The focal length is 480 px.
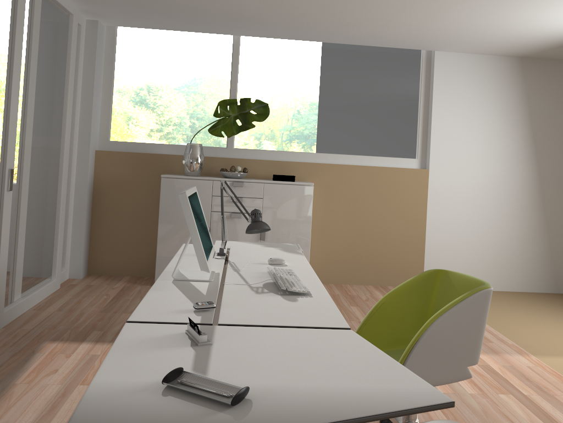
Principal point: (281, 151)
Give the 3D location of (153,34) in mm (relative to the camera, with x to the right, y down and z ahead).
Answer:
(-1394, -1269, 5278)

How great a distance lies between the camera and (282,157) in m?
5.34

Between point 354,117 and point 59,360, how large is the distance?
3.69 m

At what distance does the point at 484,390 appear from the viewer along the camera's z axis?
288 centimetres

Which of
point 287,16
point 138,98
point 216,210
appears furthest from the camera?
point 138,98

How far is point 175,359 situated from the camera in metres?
1.40

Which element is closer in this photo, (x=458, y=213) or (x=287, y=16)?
(x=287, y=16)

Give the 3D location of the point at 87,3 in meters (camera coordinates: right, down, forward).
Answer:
(-1.76, -1.35, 4.41)

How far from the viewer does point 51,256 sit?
431 centimetres

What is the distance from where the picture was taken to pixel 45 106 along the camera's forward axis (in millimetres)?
4004

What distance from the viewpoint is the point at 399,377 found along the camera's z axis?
1365mm

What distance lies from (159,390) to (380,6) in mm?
3529

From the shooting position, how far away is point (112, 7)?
14.8 ft

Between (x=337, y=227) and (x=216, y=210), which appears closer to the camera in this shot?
(x=216, y=210)

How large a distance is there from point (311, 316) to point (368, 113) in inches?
151

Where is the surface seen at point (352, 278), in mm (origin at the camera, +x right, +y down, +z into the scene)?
(771, 1388, 5282)

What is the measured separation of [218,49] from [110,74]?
1.19 meters

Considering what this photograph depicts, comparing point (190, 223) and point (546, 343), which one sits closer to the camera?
point (190, 223)

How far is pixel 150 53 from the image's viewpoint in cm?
527

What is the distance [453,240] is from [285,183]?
205 cm

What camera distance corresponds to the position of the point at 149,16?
4714mm

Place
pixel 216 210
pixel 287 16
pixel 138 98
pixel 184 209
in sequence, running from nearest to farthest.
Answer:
pixel 184 209, pixel 287 16, pixel 216 210, pixel 138 98

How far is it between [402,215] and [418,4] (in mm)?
2366
